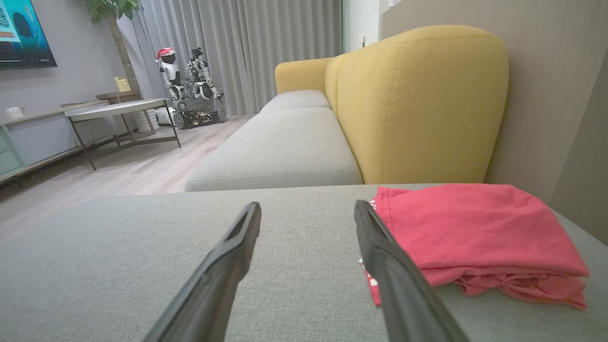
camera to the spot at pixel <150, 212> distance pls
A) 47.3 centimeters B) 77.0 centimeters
A
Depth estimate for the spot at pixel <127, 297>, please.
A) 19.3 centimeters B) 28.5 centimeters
B
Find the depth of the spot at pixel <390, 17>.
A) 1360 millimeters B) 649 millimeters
A
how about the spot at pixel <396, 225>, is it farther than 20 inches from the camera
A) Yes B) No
B
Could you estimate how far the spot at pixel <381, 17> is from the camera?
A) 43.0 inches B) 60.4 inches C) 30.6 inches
B
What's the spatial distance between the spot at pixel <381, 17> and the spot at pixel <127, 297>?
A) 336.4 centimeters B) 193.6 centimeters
B
